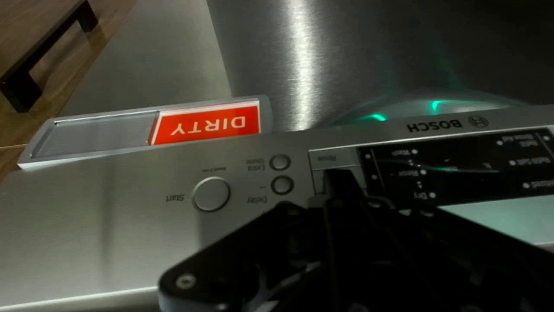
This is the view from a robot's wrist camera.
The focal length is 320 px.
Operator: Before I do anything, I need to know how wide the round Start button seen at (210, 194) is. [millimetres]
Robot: 23
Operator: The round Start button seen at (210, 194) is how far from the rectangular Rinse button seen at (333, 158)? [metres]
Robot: 0.076
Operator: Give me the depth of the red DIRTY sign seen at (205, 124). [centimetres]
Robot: 23.7
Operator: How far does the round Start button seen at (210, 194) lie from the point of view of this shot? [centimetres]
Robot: 18.4
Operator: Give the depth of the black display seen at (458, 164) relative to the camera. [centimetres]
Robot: 18.6
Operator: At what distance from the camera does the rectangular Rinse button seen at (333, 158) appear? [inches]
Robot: 7.6
